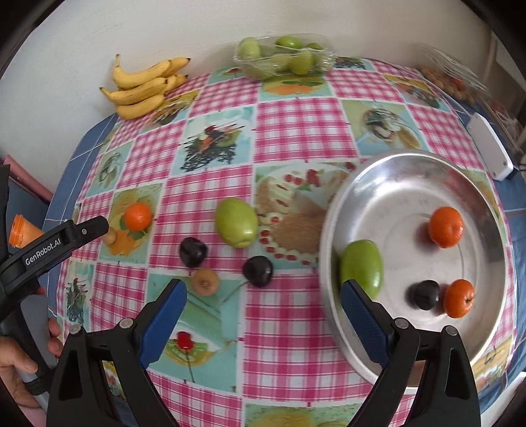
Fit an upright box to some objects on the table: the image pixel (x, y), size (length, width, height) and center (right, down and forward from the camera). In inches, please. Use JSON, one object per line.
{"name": "brown round fruit", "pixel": [205, 281], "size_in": [0.9, 0.9, 0.9], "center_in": [-1.9, 2.4, 6.7]}

